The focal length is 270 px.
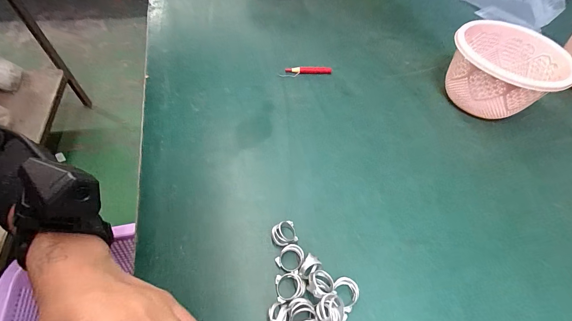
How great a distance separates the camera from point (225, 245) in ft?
0.860

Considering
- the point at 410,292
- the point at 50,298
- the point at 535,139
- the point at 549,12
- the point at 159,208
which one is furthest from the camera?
the point at 549,12

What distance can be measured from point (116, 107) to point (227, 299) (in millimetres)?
1246

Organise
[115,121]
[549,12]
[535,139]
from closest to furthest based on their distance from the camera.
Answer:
[535,139]
[549,12]
[115,121]

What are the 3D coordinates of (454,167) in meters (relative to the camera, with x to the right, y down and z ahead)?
(0.216, 0.009, 0.346)

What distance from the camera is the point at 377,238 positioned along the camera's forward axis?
0.282 m

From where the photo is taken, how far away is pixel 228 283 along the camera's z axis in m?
0.245

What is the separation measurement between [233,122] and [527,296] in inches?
14.44

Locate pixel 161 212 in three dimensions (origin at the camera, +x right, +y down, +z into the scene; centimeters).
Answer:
(-12.6, 5.3, 27.8)

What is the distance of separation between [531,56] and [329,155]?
0.347 m

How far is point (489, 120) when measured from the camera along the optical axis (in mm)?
404

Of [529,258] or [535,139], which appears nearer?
[529,258]

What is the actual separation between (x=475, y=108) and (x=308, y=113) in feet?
0.800

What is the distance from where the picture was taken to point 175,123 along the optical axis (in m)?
0.350

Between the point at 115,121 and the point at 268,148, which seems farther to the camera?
the point at 115,121

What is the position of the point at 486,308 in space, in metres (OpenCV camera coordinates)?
(0.186, 0.138, 0.250)

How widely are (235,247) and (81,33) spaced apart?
67.81 inches

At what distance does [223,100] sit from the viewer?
1.261 ft

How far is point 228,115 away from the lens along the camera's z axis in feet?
1.208

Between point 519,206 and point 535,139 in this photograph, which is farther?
point 535,139

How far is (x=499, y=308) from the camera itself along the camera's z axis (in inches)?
9.90

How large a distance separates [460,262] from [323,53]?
0.360 metres

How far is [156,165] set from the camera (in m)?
0.312
